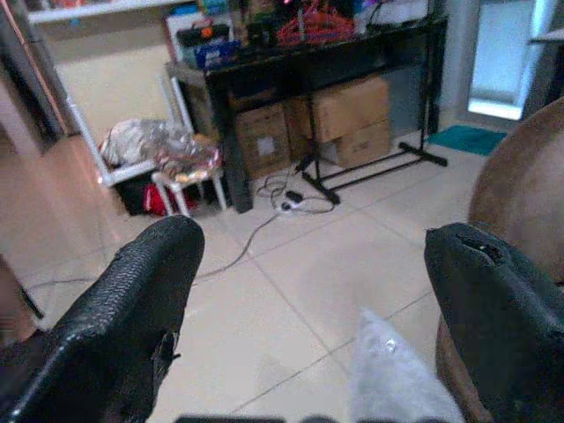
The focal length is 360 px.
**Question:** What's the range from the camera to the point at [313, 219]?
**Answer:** 63.3 inches

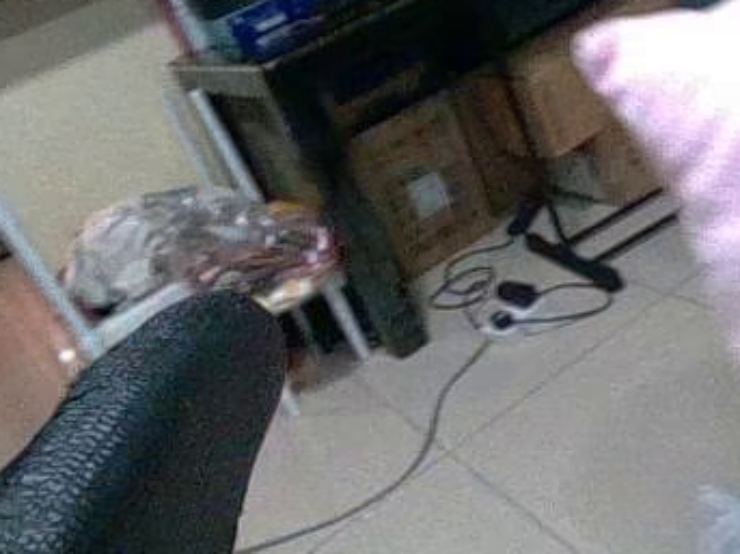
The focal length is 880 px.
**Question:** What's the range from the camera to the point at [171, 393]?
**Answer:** 3.0 inches

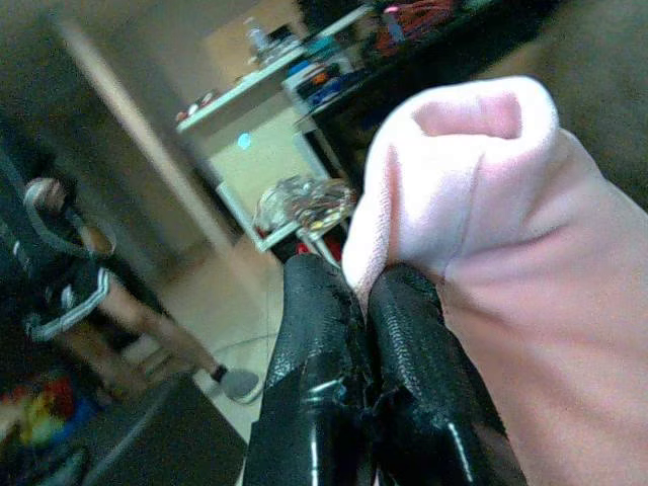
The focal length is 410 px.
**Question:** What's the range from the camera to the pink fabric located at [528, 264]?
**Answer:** 3.9 inches

